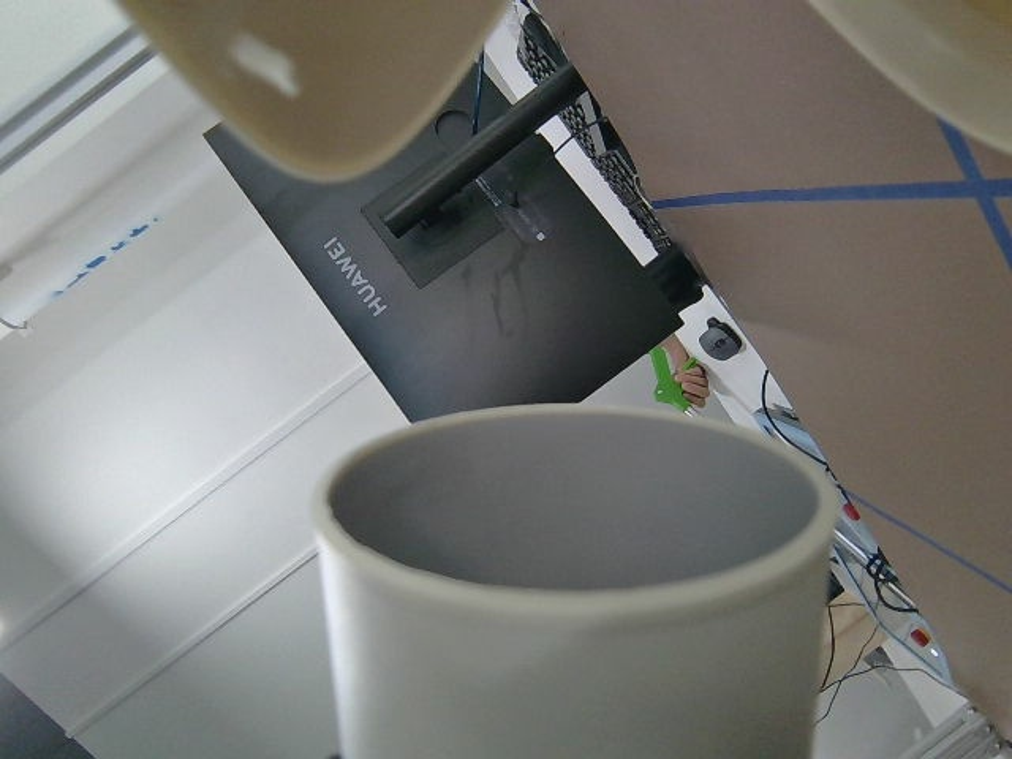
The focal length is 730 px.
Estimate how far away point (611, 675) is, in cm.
8.4
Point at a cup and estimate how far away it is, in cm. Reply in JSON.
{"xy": [560, 581], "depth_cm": 15.5}
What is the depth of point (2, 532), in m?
2.558
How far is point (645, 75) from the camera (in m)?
0.572
